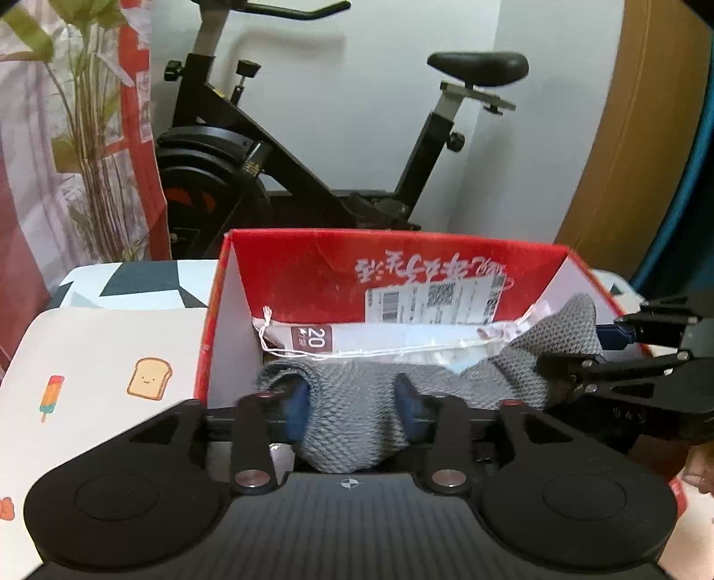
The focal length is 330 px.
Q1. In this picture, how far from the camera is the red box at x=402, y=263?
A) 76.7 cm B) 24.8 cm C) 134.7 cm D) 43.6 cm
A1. B

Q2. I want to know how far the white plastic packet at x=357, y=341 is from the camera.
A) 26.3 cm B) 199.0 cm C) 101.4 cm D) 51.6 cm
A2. A

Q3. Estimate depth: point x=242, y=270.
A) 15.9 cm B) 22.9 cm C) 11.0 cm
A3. B

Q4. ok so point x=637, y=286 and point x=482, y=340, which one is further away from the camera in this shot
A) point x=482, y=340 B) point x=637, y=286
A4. B

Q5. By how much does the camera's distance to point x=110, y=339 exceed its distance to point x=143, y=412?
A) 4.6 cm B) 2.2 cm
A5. A

